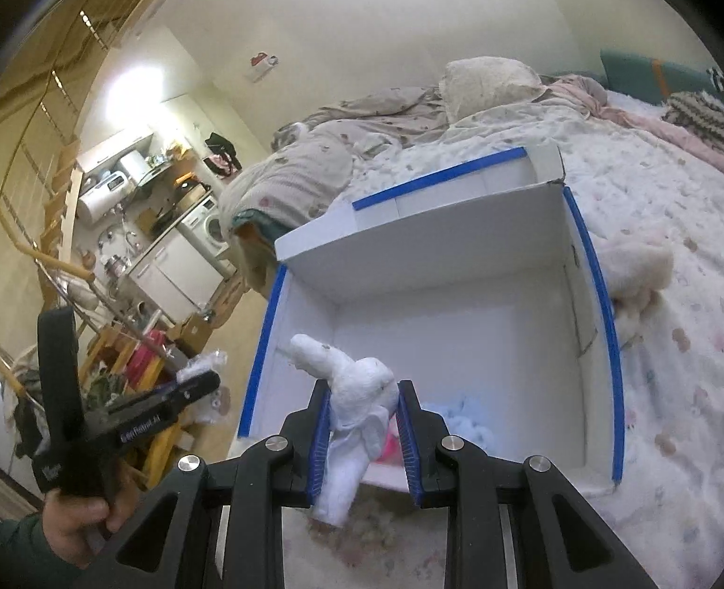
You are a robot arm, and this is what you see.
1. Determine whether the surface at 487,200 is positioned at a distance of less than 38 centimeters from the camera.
yes
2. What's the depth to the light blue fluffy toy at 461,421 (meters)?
About 0.221 meters from the camera.
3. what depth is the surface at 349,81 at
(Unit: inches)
The camera is 52.6 inches from the surface at 349,81.
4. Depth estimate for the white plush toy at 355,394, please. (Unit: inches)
Maybe 4.3 inches.
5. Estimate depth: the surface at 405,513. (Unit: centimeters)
Approximately 22.3 centimeters.
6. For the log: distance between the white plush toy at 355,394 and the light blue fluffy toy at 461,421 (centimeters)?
About 15.7 centimeters, straight-line.
